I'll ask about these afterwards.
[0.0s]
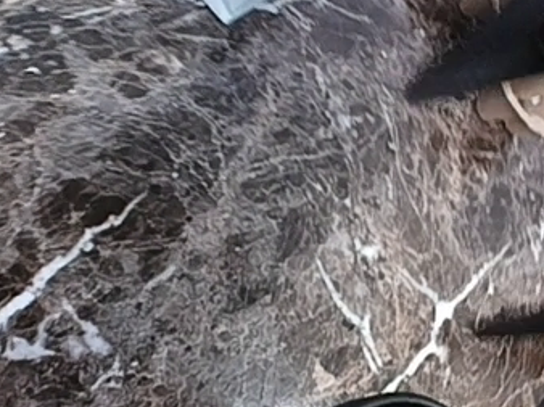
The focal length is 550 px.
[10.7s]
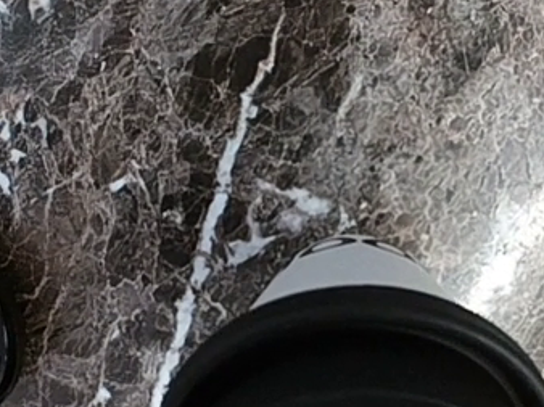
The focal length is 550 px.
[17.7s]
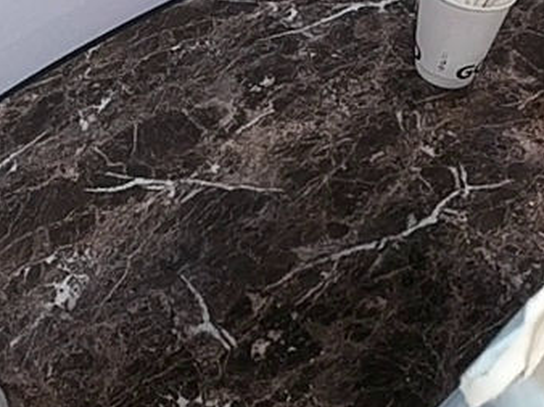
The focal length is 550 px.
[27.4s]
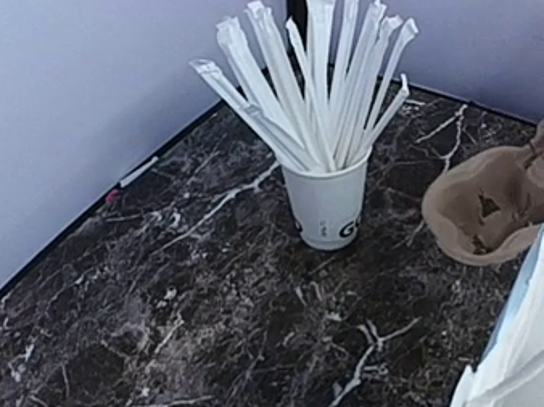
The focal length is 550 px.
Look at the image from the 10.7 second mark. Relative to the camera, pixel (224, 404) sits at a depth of 90mm.
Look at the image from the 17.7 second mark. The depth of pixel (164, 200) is 450mm.
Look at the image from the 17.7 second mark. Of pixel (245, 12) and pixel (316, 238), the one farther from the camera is pixel (245, 12).
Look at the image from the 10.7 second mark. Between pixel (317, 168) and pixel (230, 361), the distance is 115mm.
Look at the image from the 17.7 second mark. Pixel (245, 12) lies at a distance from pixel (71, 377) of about 405mm.
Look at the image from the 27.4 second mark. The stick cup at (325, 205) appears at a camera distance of 504mm.
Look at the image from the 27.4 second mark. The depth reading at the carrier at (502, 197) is 427mm.
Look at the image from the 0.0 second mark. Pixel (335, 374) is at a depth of 272mm.
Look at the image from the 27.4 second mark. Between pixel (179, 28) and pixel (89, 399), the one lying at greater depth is pixel (179, 28).
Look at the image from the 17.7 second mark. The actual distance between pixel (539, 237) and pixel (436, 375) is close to 151mm.
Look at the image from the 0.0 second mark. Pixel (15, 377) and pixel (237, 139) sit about 157mm from each other.
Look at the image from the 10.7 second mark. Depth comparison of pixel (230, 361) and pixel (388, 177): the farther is pixel (388, 177).
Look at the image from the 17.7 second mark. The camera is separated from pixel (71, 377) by 373mm.
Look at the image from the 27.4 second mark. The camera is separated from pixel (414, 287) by 505mm.
